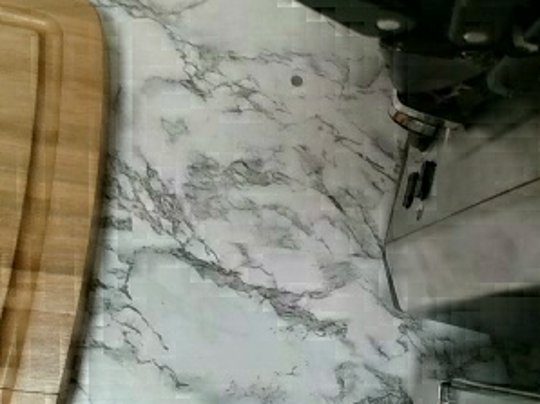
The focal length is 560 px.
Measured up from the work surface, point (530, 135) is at 13.3 cm.
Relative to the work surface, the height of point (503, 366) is 0.0 cm.
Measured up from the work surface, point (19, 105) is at 1.9 cm.
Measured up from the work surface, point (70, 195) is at 1.9 cm.
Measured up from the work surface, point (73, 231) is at 1.8 cm.
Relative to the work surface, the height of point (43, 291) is 1.8 cm.
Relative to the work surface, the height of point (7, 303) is 1.8 cm.
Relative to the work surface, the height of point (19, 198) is 1.9 cm.
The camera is 25.8 cm above the work surface.
